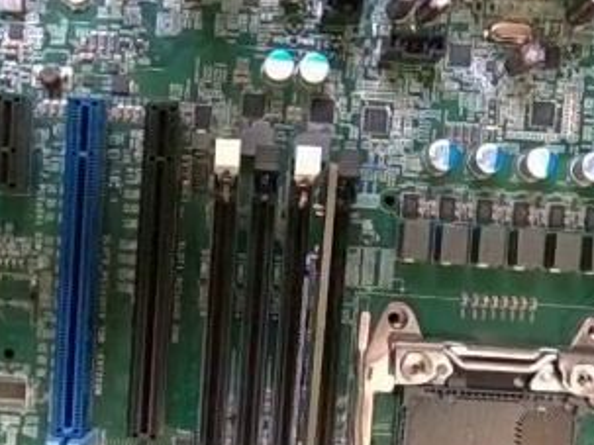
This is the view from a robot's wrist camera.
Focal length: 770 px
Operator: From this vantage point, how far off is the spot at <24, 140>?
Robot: Approximately 204 mm
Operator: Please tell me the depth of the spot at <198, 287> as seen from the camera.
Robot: Approximately 212 mm
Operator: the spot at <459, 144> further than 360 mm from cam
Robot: No
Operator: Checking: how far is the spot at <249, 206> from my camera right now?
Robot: Approximately 212 mm
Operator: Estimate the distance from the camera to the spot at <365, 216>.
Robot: Approximately 218 mm
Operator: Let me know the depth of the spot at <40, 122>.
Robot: Approximately 212 mm
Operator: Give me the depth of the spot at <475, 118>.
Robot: Approximately 222 mm
